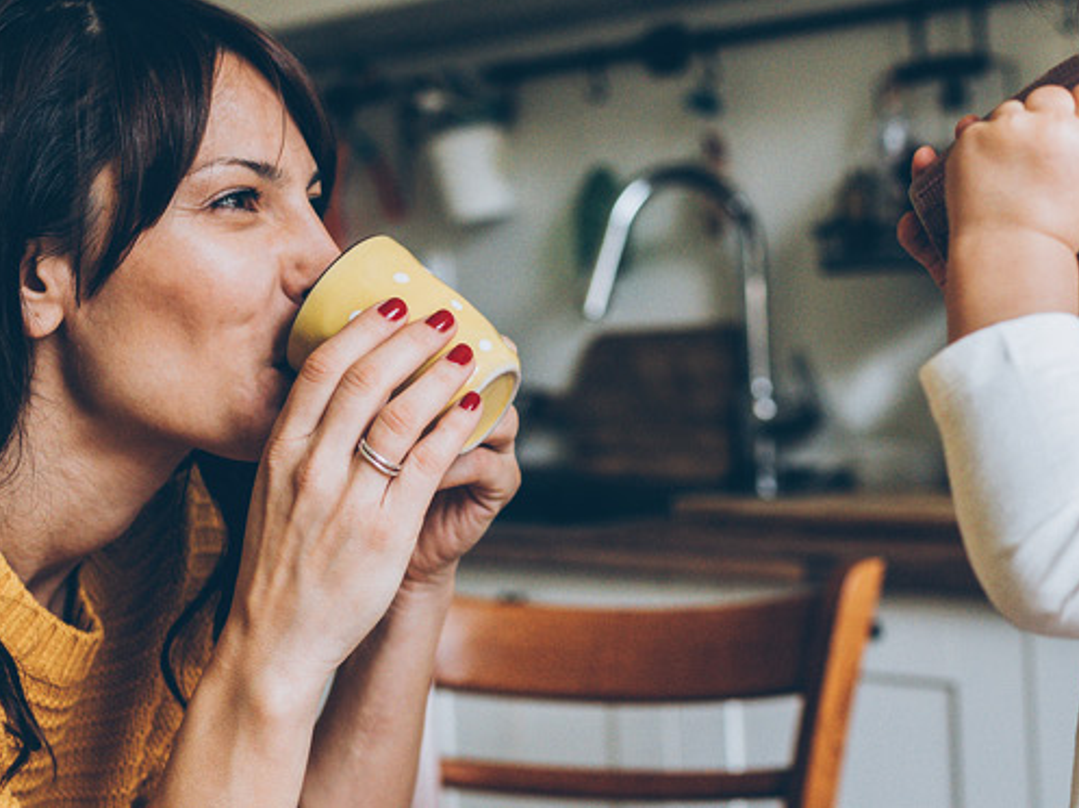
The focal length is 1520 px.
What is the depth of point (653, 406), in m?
2.414
